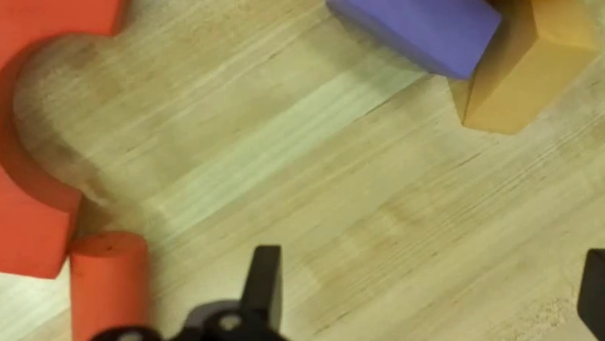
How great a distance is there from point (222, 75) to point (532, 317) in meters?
0.260

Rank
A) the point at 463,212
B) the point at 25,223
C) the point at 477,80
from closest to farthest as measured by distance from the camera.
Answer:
the point at 25,223 < the point at 477,80 < the point at 463,212

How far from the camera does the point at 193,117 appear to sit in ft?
0.943

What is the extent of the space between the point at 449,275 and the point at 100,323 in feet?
0.675

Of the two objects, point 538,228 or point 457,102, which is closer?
point 457,102

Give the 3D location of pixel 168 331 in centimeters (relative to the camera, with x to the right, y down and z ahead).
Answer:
(-7.6, 9.2, 31.2)

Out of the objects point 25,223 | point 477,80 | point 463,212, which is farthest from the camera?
point 463,212

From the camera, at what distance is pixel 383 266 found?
1.086 feet

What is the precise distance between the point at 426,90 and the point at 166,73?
5.53 inches

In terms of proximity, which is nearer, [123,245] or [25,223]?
[25,223]

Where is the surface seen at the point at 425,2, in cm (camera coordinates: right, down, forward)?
(5.8, -7.9, 26.2)

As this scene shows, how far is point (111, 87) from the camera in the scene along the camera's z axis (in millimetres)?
277

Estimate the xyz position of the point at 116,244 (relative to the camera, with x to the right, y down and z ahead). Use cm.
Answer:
(-9.4, 3.8, 28.1)

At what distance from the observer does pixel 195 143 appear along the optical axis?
0.291 metres

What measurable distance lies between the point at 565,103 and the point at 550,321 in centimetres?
15.1

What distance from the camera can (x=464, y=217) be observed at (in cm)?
33.4

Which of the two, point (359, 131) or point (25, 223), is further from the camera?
point (359, 131)

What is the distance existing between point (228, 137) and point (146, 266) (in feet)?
0.263

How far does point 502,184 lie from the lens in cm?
33.4

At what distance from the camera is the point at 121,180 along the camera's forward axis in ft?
0.945

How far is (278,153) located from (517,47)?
5.30 inches

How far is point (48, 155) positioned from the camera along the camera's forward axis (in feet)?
0.914

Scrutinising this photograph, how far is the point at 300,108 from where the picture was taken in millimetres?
298
